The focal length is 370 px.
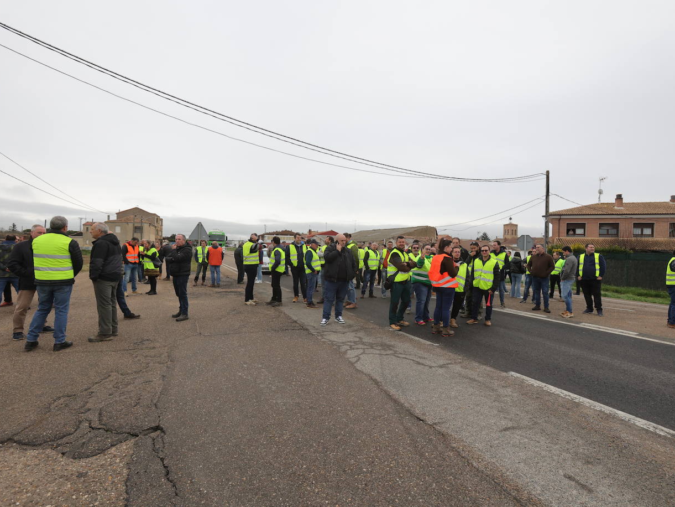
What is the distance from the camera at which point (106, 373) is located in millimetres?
4504

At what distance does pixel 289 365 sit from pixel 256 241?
6.28 meters

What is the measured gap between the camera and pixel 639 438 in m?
3.04

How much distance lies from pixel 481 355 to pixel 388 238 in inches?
1322

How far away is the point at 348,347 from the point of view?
227 inches

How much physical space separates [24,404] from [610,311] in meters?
12.4

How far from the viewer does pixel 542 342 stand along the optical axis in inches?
248

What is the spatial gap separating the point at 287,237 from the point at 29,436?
43338mm

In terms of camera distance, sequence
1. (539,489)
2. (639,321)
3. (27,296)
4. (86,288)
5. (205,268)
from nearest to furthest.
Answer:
(539,489)
(27,296)
(639,321)
(86,288)
(205,268)

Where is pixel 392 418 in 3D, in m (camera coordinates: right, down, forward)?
(0.50, 1.50, 3.36)

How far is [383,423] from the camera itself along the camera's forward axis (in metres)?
3.25

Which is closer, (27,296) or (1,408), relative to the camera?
(1,408)

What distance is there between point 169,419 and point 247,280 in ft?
21.4

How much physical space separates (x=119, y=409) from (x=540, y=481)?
3.56 meters

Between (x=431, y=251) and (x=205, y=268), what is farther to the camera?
(x=205, y=268)

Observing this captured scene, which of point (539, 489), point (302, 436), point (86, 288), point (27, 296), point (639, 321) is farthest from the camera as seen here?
point (86, 288)

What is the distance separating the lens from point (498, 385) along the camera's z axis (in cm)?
422

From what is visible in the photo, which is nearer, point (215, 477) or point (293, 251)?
point (215, 477)

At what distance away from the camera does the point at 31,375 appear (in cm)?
438

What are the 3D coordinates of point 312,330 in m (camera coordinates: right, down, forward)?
(-0.47, 1.44, 6.98)

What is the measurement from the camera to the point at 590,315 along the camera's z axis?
9345mm

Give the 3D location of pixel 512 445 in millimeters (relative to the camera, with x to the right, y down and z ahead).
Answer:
(1396, 1532, 2909)

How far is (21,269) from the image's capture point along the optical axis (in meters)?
5.86
